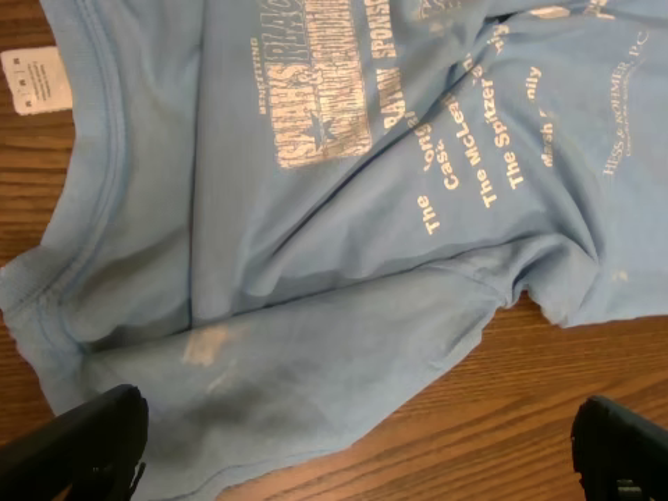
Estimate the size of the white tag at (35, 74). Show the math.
True size ≈ 2.6 cm
Endpoints: (29, 49), (45, 111)
Size in pixels = √((45 - 29)² + (111 - 49)²) = 64 px
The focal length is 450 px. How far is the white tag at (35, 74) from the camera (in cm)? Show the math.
Depth = focal length × true size / size in pixels = 450 × 2.6 / 64 = 18.3 cm
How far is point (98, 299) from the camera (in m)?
0.210
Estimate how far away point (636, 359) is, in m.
0.312
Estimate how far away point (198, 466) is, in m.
0.213
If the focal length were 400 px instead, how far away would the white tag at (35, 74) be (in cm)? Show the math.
Depth = focal length × true size / size in pixels = 400 × 2.6 / 64 = 16.2 cm
